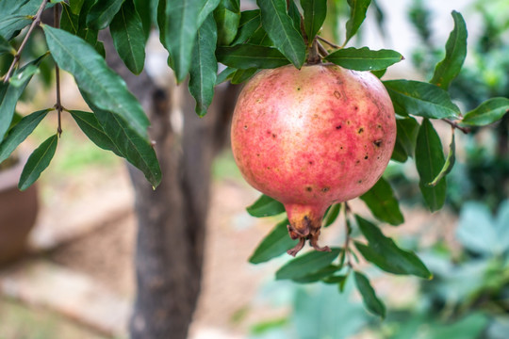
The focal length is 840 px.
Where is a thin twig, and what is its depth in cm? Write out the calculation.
Pixel: (57, 74)
Edges: (56, 4), (59, 137)
Span in the image = sqrt((59 - 56)^2 + (137 - 4)^2) = 133 px
Physical span: about 7.4 cm
Depth = focal length * physical span / span in the image = 840 * 7.4 / 133 = 46.7 cm
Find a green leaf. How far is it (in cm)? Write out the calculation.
Pixel: (96, 78)
Edges: (43, 25), (147, 137)
Span in the image = sqrt((147 - 43)^2 + (137 - 25)^2) = 153 px
Physical span: about 7.0 cm
Depth = focal length * physical span / span in the image = 840 * 7.0 / 153 = 38.4 cm
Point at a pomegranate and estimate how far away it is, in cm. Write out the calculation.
Pixel: (312, 139)
Edges: (289, 252), (350, 70)
Span in the image = sqrt((350 - 289)^2 + (252 - 70)^2) = 192 px
Physical span: about 10.0 cm
Depth = focal length * physical span / span in the image = 840 * 10.0 / 192 = 43.8 cm
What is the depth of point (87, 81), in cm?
38.4
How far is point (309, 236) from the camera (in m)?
0.47
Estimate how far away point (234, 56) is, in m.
0.45
